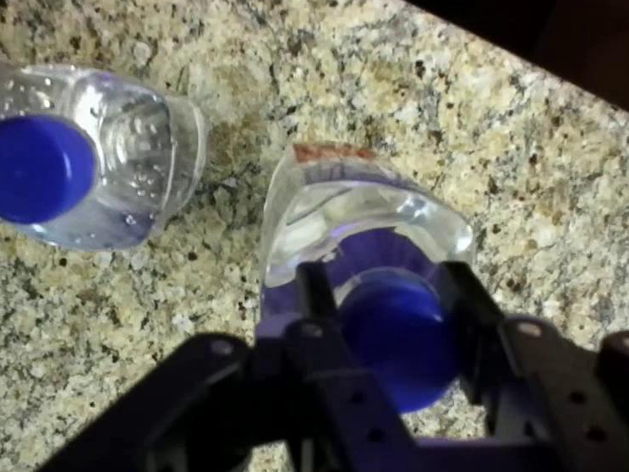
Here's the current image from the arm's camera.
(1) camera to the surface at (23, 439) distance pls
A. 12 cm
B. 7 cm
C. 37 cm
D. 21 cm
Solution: C.
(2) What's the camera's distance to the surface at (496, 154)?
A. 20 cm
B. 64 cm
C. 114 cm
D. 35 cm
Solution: D.
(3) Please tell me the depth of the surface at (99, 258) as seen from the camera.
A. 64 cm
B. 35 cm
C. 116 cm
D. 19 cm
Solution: B.
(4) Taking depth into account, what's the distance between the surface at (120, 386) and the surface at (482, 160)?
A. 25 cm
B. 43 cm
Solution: A.
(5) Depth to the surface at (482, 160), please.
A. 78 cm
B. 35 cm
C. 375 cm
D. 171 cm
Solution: B.
